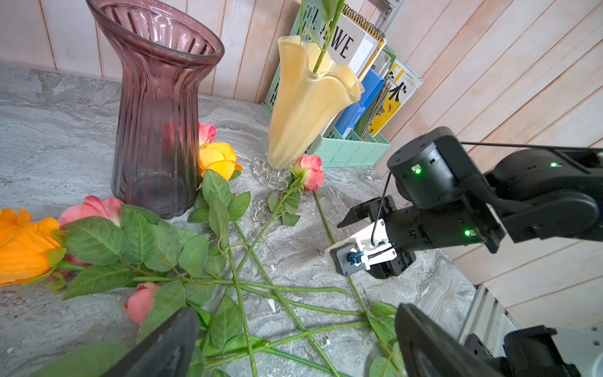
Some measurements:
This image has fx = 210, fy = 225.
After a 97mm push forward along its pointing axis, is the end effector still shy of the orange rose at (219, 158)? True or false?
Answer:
true
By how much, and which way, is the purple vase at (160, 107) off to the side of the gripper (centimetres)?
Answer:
12.6cm to the left
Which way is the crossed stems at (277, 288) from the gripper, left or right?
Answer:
left
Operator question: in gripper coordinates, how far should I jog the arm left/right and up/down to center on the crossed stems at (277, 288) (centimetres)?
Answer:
2.6cm to the left, 15.5cm down
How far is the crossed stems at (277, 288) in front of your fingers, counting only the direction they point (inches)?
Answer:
5.6in
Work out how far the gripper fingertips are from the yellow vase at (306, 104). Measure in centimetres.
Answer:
26.2cm
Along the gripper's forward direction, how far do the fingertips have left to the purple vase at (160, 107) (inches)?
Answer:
5.8in
